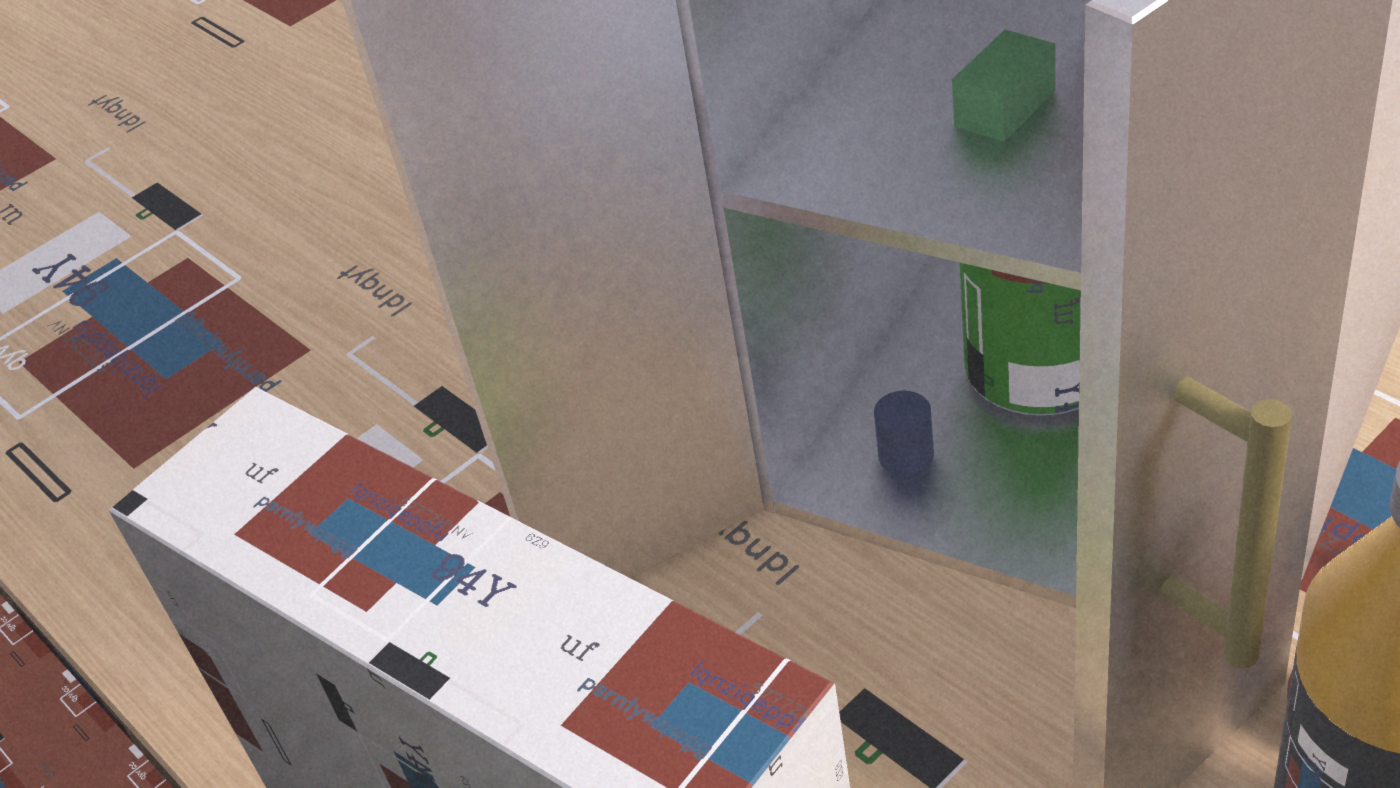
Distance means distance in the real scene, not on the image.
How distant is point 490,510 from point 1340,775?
0.29 meters

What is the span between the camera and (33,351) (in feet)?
3.17

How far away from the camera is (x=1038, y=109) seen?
67.9 cm

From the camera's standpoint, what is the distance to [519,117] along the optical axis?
607mm

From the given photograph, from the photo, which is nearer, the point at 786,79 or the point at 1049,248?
the point at 1049,248

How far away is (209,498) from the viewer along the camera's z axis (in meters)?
0.46

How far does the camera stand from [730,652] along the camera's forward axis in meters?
0.40

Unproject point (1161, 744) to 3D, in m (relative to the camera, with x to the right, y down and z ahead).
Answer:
(0.170, 0.129, 0.631)

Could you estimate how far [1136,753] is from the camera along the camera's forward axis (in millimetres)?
618

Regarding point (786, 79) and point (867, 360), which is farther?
point (867, 360)

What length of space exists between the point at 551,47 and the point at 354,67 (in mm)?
577

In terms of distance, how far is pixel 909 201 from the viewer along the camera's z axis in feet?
2.13

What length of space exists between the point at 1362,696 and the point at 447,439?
48.7cm

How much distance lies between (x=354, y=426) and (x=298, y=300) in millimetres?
118

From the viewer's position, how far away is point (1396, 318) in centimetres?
80.4

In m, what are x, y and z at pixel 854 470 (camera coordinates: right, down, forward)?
(0.072, 0.036, 0.801)

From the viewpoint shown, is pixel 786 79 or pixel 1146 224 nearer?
pixel 1146 224

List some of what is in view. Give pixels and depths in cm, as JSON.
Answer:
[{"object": "cylinder", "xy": [904, 432], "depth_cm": 77.5}]
